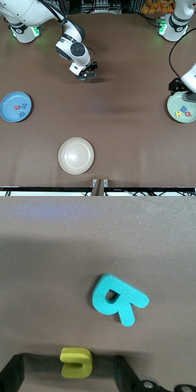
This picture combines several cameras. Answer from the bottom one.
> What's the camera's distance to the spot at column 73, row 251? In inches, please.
4.7 in
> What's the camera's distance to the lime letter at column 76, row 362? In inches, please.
5.4 in
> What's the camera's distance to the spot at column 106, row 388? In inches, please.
6.1 in
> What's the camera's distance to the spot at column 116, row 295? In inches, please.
5.0 in
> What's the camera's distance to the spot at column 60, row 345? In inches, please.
5.6 in
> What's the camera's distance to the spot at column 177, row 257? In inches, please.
4.8 in
